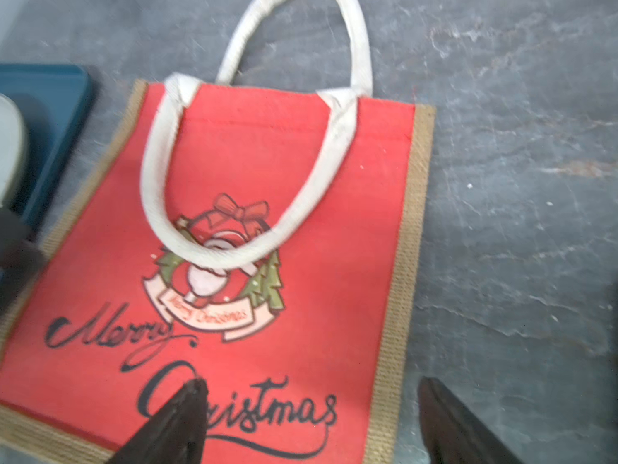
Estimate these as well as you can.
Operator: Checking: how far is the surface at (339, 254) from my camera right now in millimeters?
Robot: 180 millimetres
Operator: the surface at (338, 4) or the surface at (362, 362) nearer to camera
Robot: the surface at (362, 362)
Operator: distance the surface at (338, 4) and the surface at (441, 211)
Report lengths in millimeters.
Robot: 209 millimetres
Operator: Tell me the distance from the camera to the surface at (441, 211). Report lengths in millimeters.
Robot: 192 millimetres
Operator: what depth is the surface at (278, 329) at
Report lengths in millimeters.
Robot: 172 millimetres
